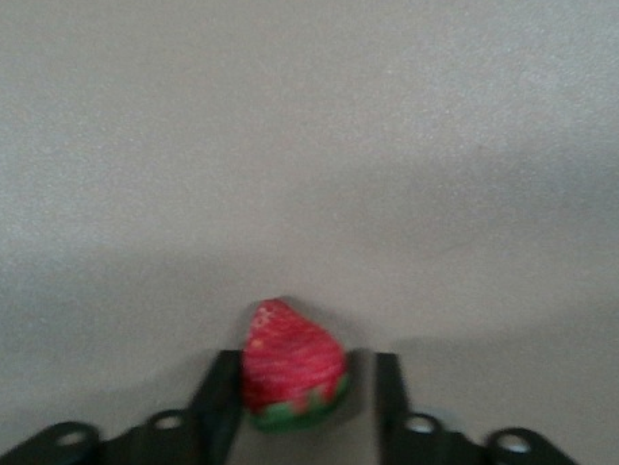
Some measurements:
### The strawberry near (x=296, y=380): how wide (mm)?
About 29 mm, judging by the image.

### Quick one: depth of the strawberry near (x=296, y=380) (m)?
Somewhere near 0.141 m.

